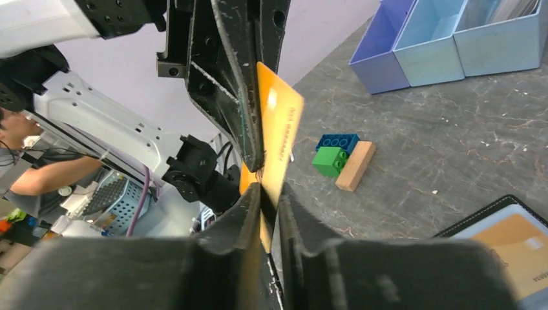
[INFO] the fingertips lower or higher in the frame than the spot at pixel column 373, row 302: higher
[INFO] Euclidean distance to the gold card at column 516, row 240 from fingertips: 22.2 cm
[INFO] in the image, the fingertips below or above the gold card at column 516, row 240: above
